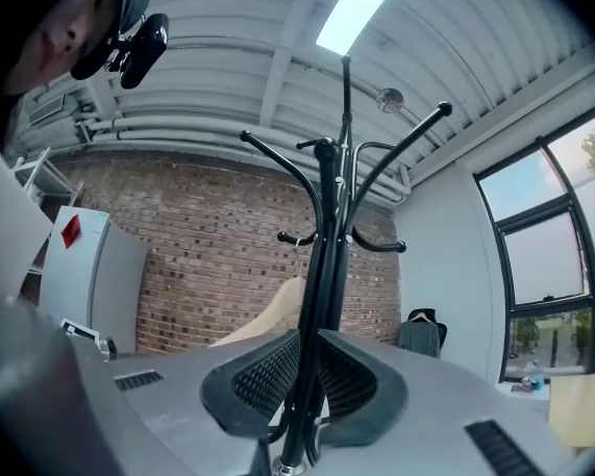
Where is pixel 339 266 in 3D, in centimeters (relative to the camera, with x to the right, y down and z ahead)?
(5.3, 3.6, 19.4)

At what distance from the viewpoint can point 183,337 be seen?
36.81 inches

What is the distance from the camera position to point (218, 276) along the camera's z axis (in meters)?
1.17

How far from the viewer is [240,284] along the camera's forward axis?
1.20 metres

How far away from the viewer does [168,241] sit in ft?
3.65

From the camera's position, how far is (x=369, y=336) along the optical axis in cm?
137.7

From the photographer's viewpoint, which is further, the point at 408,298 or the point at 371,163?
the point at 371,163

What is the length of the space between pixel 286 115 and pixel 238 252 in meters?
1.41

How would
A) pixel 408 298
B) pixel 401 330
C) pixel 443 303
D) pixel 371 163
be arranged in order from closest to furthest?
1. pixel 443 303
2. pixel 401 330
3. pixel 408 298
4. pixel 371 163

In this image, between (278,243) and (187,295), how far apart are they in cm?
86.7

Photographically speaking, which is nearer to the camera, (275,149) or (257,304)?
(257,304)

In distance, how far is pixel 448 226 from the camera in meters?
1.27

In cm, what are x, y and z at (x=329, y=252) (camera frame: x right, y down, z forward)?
(4.2, 1.9, 20.1)

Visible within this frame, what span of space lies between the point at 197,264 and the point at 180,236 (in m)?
0.27

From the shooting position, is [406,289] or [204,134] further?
[406,289]

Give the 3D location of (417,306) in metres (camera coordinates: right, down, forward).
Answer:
(1.356, 0.767, 1.405)

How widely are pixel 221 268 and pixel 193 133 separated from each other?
1.24 metres

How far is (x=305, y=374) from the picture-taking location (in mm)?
148

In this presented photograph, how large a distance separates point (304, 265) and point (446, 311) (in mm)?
1508

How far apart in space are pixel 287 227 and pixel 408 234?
155.8 cm

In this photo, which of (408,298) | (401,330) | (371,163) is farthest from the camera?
(371,163)

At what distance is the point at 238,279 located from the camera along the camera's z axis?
1205 millimetres

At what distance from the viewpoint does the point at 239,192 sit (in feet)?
4.70
